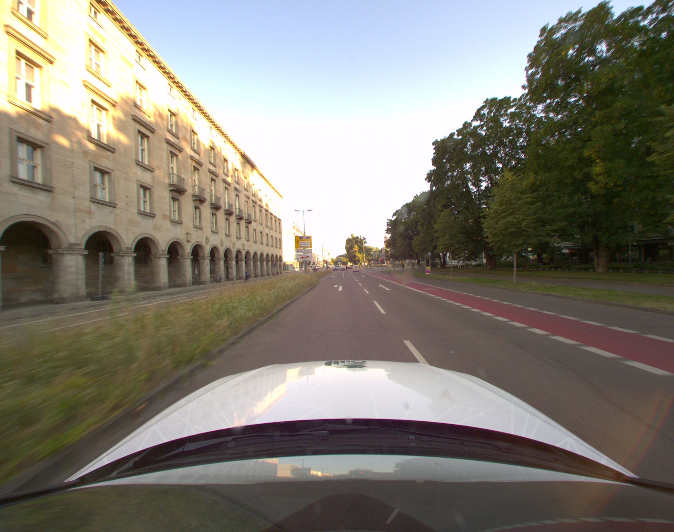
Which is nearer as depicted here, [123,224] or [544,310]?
[544,310]

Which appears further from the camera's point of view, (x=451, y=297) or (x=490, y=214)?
(x=490, y=214)

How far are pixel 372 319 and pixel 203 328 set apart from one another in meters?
4.24

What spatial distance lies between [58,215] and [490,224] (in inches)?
1004

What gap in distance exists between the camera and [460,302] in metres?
9.99

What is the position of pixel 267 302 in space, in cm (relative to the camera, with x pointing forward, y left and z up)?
(776, 208, -110)

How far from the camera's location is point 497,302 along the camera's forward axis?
32.3 ft

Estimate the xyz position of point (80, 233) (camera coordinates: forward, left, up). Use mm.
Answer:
(15812, 15600, 1933)

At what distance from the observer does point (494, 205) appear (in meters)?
16.0

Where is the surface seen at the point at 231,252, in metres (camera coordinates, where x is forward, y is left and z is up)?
(36.75, 15.15, 1.90)

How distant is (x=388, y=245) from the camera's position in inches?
2189

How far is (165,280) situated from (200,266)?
1203cm

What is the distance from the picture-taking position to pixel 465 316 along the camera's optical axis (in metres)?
7.26

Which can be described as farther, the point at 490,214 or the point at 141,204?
the point at 141,204

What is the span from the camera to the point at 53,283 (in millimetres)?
17356

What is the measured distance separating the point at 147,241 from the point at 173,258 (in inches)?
159

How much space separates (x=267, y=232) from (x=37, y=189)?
4032 cm

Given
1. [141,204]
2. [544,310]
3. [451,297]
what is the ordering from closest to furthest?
1. [544,310]
2. [451,297]
3. [141,204]

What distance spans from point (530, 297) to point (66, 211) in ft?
82.0

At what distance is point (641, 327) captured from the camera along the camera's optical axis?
5.77 m

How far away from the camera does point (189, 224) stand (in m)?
26.8

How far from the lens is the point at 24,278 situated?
15.8m

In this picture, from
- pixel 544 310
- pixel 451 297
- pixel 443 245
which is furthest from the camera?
pixel 443 245
